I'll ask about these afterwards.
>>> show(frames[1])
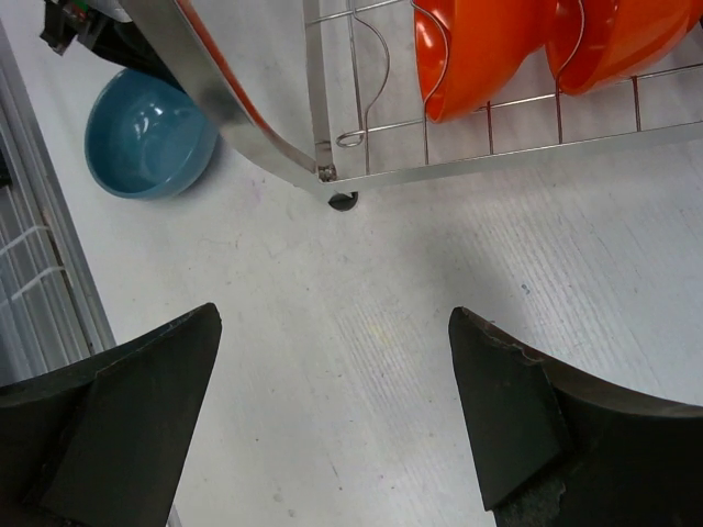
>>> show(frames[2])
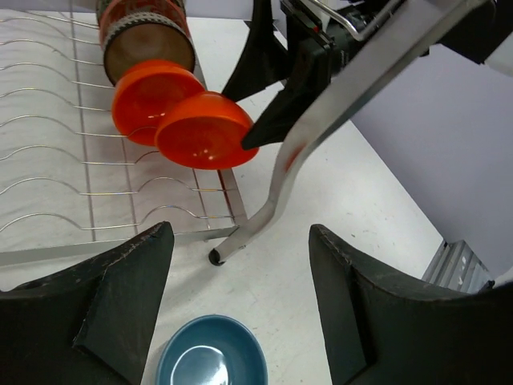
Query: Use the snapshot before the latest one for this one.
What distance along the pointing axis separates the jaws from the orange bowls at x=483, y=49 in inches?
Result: 4.4 inches
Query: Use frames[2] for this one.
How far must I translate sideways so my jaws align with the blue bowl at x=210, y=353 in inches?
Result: 1.5 inches left
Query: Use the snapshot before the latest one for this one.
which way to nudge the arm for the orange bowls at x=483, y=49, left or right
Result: right
